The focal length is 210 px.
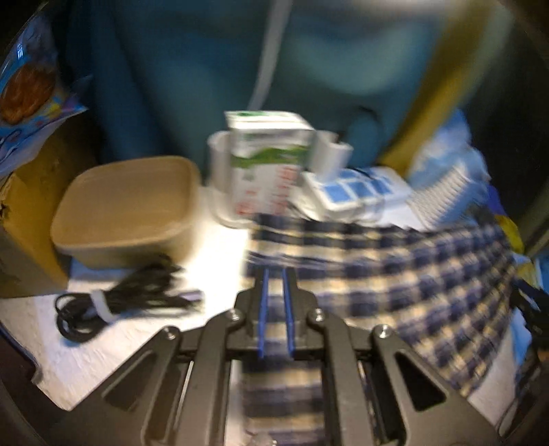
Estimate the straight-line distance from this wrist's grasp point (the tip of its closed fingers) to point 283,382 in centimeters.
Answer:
9.5

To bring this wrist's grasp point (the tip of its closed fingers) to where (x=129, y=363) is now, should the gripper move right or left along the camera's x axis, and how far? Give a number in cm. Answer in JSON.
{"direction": "left", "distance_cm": 4.7}

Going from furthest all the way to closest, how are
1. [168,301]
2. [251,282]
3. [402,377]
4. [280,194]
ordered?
[280,194] → [251,282] → [168,301] → [402,377]

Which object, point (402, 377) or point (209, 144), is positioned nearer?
point (402, 377)

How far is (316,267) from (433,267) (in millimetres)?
171

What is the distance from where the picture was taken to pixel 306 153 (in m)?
0.268

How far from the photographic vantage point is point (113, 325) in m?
0.133

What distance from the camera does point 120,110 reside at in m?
0.180

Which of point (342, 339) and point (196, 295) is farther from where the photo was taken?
point (196, 295)

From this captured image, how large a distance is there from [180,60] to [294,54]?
11.0cm

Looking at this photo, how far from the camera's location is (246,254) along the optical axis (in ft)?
0.691

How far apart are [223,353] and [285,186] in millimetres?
180

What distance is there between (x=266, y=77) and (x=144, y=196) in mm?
184

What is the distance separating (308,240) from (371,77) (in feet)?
0.623

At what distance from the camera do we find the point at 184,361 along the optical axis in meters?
0.061

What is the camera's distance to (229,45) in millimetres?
140

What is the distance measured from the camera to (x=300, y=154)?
190mm

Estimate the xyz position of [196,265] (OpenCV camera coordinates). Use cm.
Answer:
(-7.6, 4.4, 19.5)

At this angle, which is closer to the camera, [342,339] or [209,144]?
[342,339]

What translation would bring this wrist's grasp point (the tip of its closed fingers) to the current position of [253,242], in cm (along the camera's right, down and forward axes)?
(-2.1, -1.2, 8.6)

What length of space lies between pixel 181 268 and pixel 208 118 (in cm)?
16.1

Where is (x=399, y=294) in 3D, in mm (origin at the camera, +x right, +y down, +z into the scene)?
(139, 82, 193)

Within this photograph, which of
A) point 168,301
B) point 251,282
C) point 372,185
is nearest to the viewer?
point 168,301

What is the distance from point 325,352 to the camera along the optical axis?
60 millimetres

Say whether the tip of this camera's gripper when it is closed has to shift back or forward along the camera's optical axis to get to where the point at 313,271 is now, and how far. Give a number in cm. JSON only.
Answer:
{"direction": "forward", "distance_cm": 7.3}

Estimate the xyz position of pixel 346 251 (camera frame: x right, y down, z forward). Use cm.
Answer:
(8.0, 3.4, 22.3)

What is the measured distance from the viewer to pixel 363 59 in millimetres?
145
